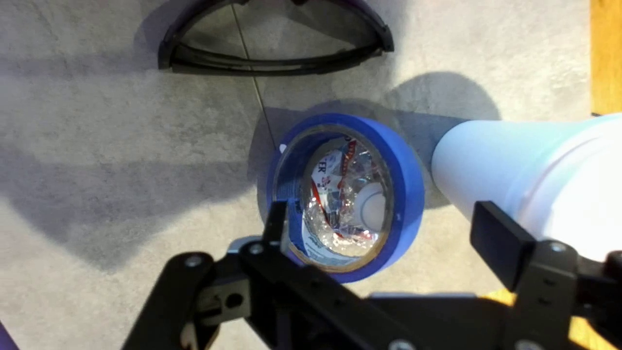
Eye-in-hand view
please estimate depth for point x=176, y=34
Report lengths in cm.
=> 18.2 centimetres
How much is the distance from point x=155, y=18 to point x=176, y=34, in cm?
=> 3.6 centimetres
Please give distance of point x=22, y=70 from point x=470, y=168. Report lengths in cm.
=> 25.8 centimetres
